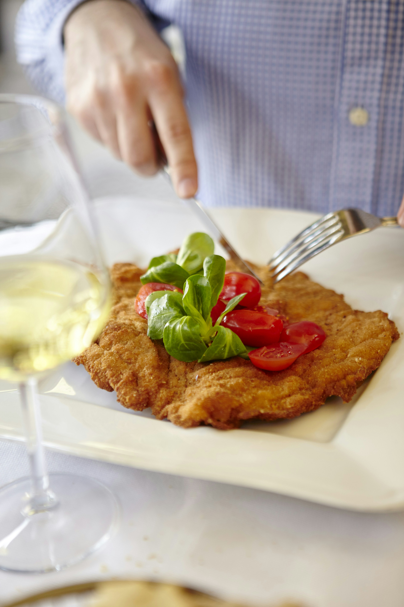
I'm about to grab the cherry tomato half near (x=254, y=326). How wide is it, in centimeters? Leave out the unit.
2
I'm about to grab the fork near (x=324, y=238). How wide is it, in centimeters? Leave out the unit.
2
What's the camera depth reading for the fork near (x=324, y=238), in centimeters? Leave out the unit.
64
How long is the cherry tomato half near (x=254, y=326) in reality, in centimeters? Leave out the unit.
4
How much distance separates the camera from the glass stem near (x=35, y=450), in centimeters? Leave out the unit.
43
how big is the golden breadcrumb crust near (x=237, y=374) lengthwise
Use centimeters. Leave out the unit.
20
